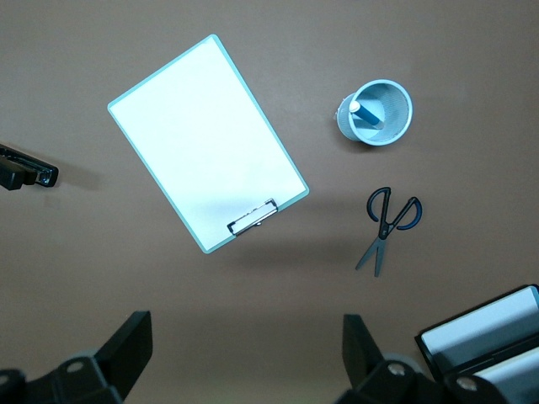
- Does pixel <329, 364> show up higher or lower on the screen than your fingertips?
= lower
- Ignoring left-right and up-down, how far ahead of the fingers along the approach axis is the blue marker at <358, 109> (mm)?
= 289
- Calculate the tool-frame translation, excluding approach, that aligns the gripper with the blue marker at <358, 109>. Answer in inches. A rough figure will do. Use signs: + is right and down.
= 5, -6
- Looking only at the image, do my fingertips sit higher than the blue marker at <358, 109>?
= no
